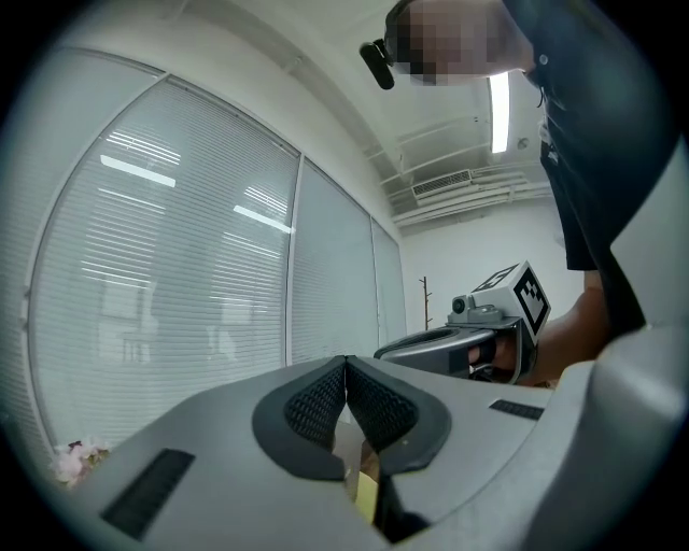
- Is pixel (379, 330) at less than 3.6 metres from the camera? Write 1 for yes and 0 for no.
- 1
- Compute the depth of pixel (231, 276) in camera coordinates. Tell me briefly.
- The depth is 0.62 metres.
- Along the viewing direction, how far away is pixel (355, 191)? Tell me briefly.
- The camera is 1.67 metres from pixel (355, 191).
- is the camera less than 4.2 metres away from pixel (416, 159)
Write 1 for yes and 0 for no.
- 1
